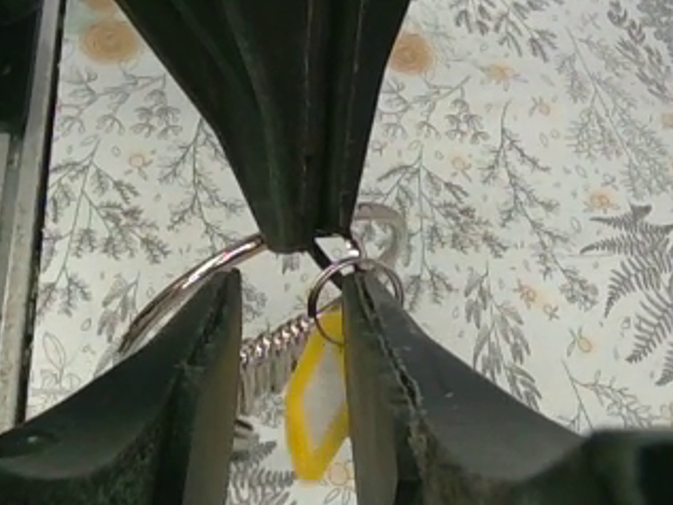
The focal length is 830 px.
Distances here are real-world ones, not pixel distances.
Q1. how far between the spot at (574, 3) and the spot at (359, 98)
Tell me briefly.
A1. Somewhere around 0.555 m.

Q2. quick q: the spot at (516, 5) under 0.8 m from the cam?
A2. Yes

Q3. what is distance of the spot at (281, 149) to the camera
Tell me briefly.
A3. 0.145 m.

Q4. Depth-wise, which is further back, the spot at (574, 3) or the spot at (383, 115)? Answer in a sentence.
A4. The spot at (574, 3) is more distant.

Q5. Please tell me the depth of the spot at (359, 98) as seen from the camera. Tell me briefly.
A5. Roughly 0.145 m.

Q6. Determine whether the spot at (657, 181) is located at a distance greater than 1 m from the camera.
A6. No

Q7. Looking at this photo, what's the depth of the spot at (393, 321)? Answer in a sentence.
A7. It's roughly 0.117 m from the lens.

